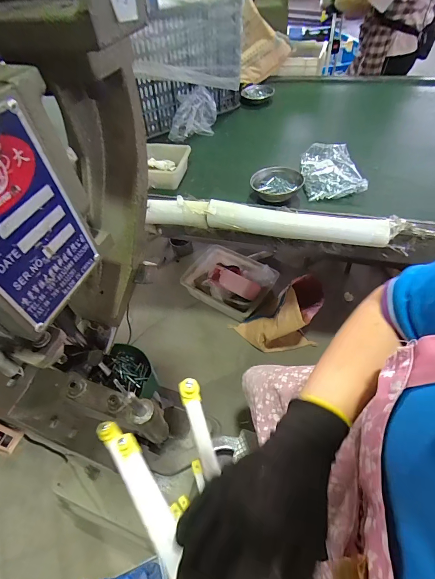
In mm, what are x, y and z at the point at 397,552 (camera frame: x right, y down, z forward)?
(101, 147, 171)

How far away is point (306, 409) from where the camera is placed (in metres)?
0.281

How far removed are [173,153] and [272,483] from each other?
1.015 m

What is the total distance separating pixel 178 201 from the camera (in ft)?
2.980

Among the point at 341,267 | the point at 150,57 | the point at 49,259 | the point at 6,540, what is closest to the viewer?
the point at 49,259

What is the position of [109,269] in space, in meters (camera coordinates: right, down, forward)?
(-0.098, -0.018, 0.277)

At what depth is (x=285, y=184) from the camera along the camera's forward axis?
95.3 cm

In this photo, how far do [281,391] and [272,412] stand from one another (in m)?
0.064

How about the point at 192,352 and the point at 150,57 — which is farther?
the point at 192,352

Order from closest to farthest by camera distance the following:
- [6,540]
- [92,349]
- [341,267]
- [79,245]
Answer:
[79,245]
[92,349]
[6,540]
[341,267]

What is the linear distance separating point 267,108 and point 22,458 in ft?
6.224

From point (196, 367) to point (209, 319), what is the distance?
0.937 feet

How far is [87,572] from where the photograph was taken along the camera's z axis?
3.556 feet

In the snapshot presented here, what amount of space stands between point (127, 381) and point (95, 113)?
0.506 metres

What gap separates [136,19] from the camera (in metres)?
0.179

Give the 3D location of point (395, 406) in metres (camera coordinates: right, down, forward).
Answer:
(0.118, 0.078, 0.203)

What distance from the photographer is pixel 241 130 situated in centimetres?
139.0

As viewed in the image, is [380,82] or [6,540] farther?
[380,82]

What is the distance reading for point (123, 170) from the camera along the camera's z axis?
0.248 meters

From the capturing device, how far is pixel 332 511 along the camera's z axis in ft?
0.974

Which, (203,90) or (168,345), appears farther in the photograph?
(168,345)

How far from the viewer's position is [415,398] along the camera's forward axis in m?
0.196

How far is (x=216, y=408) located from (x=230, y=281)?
657 mm
